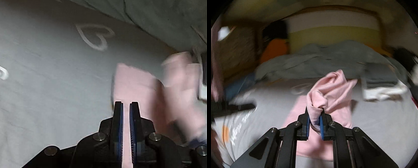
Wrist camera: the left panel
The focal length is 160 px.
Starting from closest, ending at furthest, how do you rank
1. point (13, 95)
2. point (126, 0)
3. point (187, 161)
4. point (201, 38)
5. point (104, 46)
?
point (187, 161)
point (13, 95)
point (104, 46)
point (126, 0)
point (201, 38)

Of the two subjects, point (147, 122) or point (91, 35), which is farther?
point (91, 35)

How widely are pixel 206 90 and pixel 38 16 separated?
0.517 metres

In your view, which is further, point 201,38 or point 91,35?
point 201,38

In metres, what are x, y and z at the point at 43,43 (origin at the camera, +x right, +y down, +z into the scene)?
(-0.133, -0.085, 0.313)

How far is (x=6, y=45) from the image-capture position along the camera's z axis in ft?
0.873

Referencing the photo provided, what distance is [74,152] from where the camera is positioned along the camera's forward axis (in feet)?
0.228

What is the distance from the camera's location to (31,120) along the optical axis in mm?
204

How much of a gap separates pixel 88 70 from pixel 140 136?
246 millimetres

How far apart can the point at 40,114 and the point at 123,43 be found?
316mm

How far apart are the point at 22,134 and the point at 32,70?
0.117 meters

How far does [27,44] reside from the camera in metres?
0.293

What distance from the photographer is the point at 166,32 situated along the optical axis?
1.750 feet

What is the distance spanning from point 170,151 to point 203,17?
2.774 ft

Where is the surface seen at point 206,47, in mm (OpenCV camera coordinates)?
(461, -157, 573)

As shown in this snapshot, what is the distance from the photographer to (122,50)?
1.355ft

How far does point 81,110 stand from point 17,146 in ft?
0.388

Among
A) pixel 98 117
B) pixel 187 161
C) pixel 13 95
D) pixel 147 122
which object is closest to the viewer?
pixel 187 161

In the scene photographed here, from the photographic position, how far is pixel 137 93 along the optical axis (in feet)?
0.945

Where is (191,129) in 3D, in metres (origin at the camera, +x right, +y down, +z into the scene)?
(0.101, 0.057, 0.158)

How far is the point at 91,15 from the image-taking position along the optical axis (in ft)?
1.622

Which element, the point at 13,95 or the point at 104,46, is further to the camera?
the point at 104,46

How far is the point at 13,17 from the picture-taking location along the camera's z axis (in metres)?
0.325
